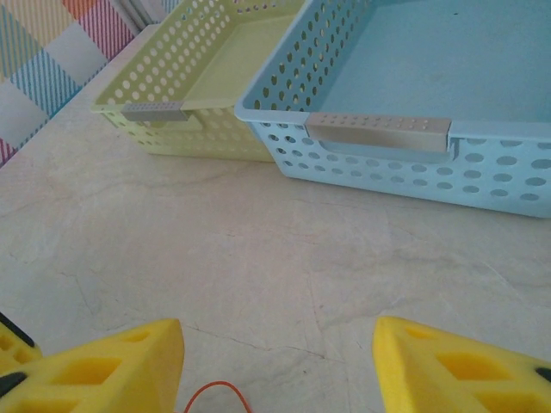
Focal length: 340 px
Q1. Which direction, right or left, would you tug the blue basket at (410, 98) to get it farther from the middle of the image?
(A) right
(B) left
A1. A

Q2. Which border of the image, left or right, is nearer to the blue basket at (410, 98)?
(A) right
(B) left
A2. A

